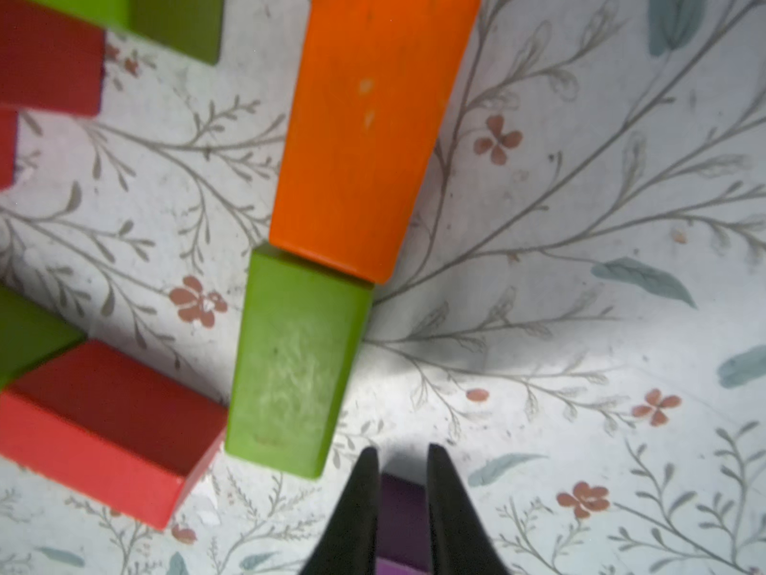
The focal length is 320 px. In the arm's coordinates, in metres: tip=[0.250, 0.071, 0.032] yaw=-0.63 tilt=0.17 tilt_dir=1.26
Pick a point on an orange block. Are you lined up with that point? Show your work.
Orange block: at (381, 49)
Where the gripper would land: (413, 405)
Error right in the picture ≈ -0.004 m
Error up in the picture ≈ 0.097 m
Picture right, in the arm's axes = (cos(yaw), sin(yaw)) = (cos(-0.63), sin(-0.63)) = (0.808, -0.589)
Picture up, in the arm's axes = (-sin(yaw), cos(yaw)) = (0.589, 0.808)
Move = error right · picture right + error up · picture up = -0.004 · (0.808, -0.589) + 0.097 · (0.589, 0.808) = (0.054, 0.081) m
Goal = tip + move = (0.250, 0.071) + (0.054, 0.081) = (0.304, 0.152) m
Distance to move = √(0.054² + 0.081²) = 0.097 m
Lined up (within 0.02 m)? 0.097 ≥ 0.02, so no
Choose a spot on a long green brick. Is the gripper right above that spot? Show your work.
Long green brick: at (183, 25)
Where the gripper would land: (413, 405)
Error right in the picture ≈ -0.052 m
Error up in the picture ≈ 0.107 m
Picture right, in the arm's axes = (cos(yaw), sin(yaw)) = (cos(-0.63), sin(-0.63)) = (0.808, -0.589)
Picture up, in the arm's axes = (-sin(yaw), cos(yaw)) = (0.589, 0.808)
Move = error right · picture right + error up · picture up = -0.052 · (0.808, -0.589) + 0.107 · (0.589, 0.808) = (0.021, 0.117) m
Goal = tip + move = (0.250, 0.071) + (0.021, 0.117) = (0.271, 0.188) m
Distance to move = √(0.021² + 0.117²) = 0.119 m
Lined up (within 0.02 m)? 0.119 ≥ 0.02, so no
